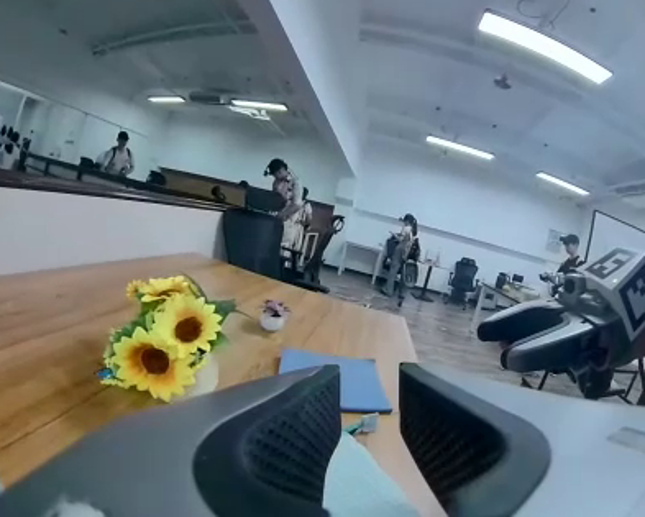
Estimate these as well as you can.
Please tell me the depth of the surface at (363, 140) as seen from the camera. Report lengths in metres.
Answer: 4.702
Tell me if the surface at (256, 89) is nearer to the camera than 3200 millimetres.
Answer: No.
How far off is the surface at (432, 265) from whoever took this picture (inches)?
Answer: 179.6
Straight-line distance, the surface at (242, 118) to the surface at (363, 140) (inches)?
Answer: 108.4
